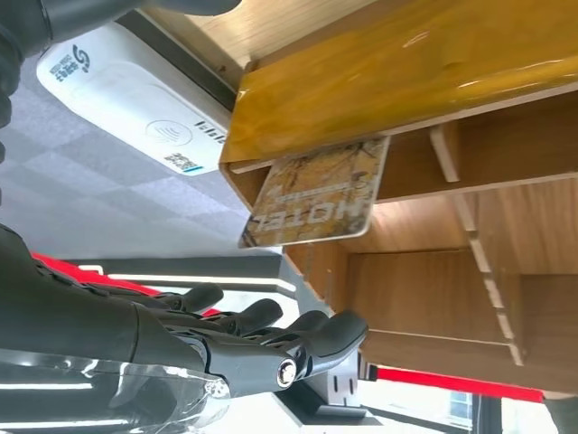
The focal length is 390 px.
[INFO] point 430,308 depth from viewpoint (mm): 229
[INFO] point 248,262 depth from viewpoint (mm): 3397
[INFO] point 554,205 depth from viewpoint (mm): 192
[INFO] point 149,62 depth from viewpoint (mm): 189
